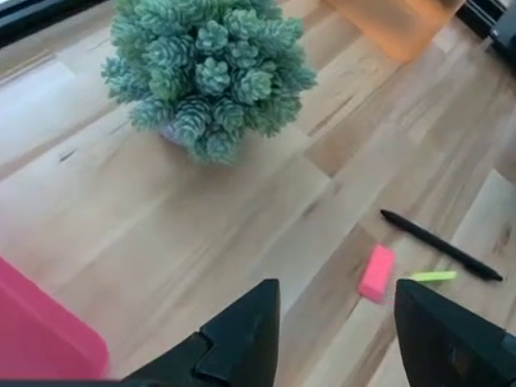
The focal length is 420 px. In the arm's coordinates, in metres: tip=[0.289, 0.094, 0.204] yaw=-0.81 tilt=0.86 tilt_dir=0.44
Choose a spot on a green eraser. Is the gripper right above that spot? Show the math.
Green eraser: pixel (433, 276)
Going straight down, the gripper lands at: (217, 382)
Error right in the image ~ 0.185 m
Error up in the image ~ 0.096 m
Image right, in the arm's axes = (cos(yaw), sin(yaw)) = (cos(-0.81), sin(-0.81)) = (0.689, -0.724)
Image up, in the arm's axes = (-sin(yaw), cos(yaw)) = (0.724, 0.689)
Move = error right * image right + error up * image up = 0.185 * (0.689, -0.724) + 0.096 * (0.724, 0.689) = (0.197, -0.068) m
Target = tip + move = (0.289, 0.094) + (0.197, -0.068) = (0.486, 0.026) m
Length of the move = sqrt(0.197**2 + (-0.068)**2) = 0.208 m
Lined up (within 0.02 m)? 0.208 >= 0.02, so no
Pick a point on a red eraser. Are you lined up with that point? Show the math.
Red eraser: pixel (382, 258)
Going straight down, the gripper lands at: (217, 382)
Error right in the image ~ 0.140 m
Error up in the image ~ 0.112 m
Image right, in the arm's axes = (cos(yaw), sin(yaw)) = (cos(-0.81), sin(-0.81)) = (0.689, -0.724)
Image up, in the arm's axes = (-sin(yaw), cos(yaw)) = (0.724, 0.689)
Move = error right * image right + error up * image up = 0.140 * (0.689, -0.724) + 0.112 * (0.724, 0.689) = (0.178, -0.024) m
Target = tip + move = (0.289, 0.094) + (0.178, -0.024) = (0.467, 0.070) m
Length of the move = sqrt(0.178**2 + (-0.024)**2) = 0.180 m
Lined up (within 0.02 m)? 0.180 >= 0.02, so no
